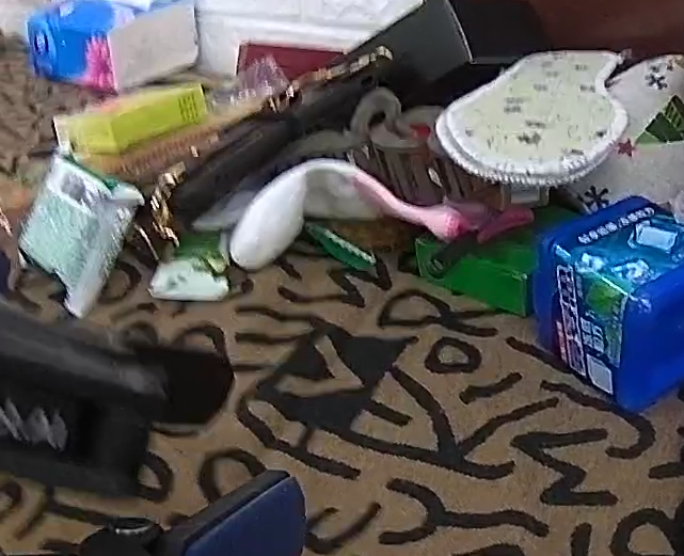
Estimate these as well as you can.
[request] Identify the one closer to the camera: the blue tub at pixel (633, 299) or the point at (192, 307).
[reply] It's the blue tub at pixel (633, 299).
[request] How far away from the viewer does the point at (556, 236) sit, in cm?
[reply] It's about 28.1 cm away.
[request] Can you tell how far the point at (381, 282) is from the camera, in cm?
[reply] Somewhere near 35.9 cm.
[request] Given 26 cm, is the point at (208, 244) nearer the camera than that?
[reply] no
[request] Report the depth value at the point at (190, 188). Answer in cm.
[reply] I'd say 35.3 cm.
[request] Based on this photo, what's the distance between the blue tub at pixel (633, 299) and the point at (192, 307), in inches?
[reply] I get 7.9 in.
